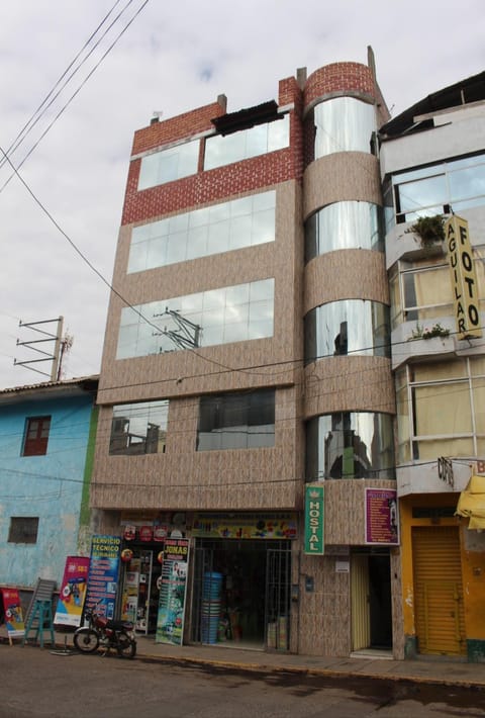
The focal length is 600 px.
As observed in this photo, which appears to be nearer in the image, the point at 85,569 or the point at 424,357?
the point at 424,357

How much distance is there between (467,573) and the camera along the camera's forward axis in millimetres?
14695

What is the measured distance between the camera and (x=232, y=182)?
69.4 feet

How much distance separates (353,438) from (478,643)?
18.6 ft

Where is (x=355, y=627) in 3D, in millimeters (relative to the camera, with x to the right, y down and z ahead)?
(2944, 7011, 15727)

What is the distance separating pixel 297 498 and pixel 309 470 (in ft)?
3.08

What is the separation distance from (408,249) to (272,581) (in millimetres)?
10190

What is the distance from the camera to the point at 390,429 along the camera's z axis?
54.6 ft

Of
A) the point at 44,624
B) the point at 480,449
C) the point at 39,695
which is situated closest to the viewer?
the point at 39,695

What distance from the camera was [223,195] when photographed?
21188 mm

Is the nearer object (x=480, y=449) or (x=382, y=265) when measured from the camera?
(x=480, y=449)

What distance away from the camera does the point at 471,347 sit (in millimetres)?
15609

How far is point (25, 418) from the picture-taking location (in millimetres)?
23703

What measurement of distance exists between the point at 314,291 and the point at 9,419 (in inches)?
540

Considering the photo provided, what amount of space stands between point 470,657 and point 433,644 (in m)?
1.06

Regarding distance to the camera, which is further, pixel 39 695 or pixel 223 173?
pixel 223 173

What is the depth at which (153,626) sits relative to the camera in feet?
61.3

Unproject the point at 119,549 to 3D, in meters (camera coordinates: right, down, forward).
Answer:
(-3.90, 6.06, 19.14)

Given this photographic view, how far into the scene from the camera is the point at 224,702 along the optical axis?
31.6 feet

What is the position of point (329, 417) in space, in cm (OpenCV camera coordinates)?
(246, 164, 1694)

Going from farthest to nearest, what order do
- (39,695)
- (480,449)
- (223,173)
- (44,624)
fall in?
(223,173) → (44,624) → (480,449) → (39,695)

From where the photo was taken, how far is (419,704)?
9.98 metres

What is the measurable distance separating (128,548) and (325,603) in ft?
22.7
